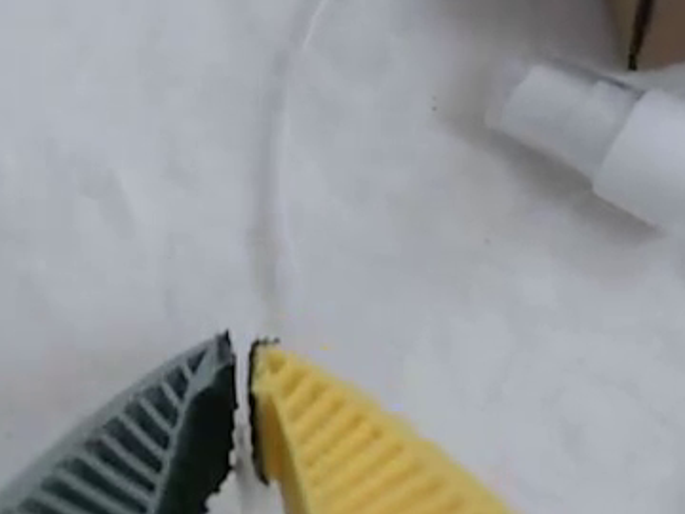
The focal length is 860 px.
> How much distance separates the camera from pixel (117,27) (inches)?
7.9 in
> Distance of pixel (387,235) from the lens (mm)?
171 mm
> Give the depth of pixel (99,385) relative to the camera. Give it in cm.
17.5 cm
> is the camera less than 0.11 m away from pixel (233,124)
no
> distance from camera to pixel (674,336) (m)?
0.155 m
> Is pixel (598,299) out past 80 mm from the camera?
yes
